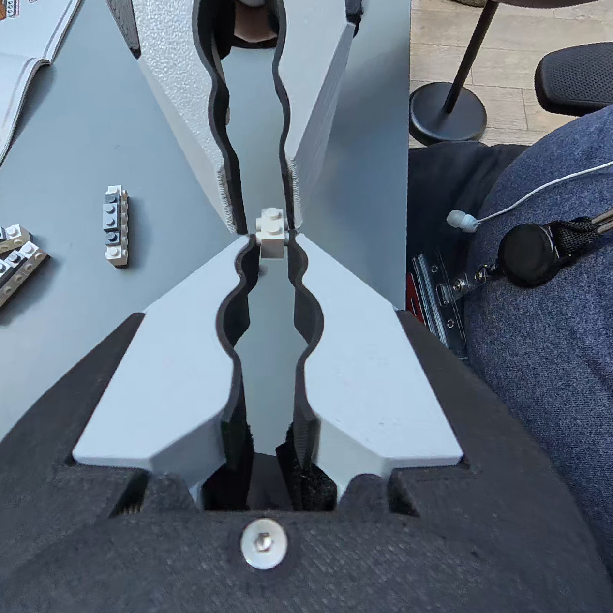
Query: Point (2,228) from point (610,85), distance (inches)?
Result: 19.4 inches
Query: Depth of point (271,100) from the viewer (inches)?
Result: 10.2 inches
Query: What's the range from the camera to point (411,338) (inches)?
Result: 3.6 inches
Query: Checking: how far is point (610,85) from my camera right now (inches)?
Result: 14.0 inches
